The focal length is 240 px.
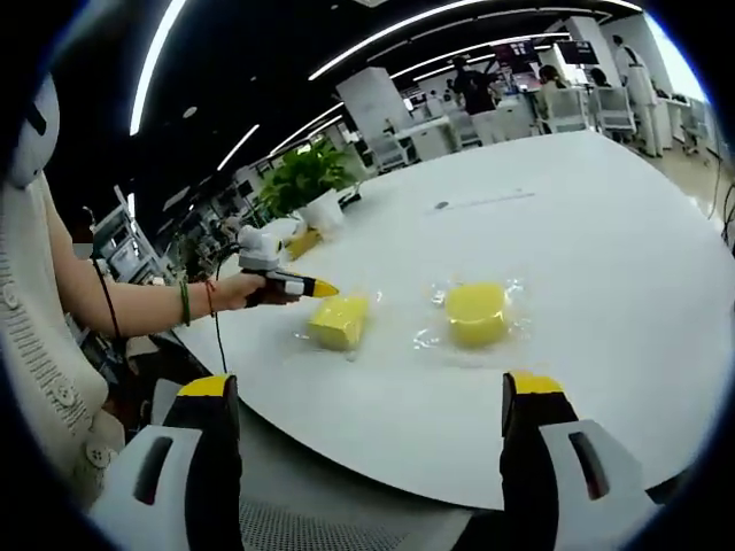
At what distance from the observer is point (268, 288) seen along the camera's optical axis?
1.295 ft

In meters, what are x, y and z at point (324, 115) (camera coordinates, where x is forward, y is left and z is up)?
(4.448, 0.971, 3.434)

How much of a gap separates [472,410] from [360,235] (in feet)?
1.878

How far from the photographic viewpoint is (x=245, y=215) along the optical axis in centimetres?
484.5

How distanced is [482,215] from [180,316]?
617 mm

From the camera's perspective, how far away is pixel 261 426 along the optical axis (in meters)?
0.303

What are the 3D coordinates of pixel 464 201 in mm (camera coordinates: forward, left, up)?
(567, -244, 180)

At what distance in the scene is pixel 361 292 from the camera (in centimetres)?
46.9

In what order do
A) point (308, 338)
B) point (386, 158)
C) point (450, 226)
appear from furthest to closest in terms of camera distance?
point (386, 158) → point (450, 226) → point (308, 338)

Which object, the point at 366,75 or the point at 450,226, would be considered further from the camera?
the point at 366,75

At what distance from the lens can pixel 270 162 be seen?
15.255 feet

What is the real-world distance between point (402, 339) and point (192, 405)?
0.291m

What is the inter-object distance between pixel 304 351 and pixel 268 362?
95 mm

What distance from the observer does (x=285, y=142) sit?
14.861 ft

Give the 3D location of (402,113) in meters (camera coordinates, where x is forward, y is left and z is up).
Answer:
(4.558, -0.754, 3.567)

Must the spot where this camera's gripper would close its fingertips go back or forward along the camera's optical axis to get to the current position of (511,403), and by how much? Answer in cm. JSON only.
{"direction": "back", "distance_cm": 5.5}

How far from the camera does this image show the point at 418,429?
0.698ft

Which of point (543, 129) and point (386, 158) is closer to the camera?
point (543, 129)

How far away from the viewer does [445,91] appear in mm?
4459

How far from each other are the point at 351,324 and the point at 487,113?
292.3cm

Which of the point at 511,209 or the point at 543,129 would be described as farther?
the point at 543,129

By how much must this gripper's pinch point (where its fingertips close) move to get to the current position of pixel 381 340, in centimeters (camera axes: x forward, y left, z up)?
(21.7, -0.8, -4.4)

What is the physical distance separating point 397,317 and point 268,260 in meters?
0.229

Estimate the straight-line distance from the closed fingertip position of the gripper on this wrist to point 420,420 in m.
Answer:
0.146

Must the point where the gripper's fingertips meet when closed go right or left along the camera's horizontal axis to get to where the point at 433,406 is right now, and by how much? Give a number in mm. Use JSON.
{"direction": "right", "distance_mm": 59}

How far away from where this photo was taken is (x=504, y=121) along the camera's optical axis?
2.133 m

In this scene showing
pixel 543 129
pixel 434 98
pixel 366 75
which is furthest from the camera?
pixel 434 98
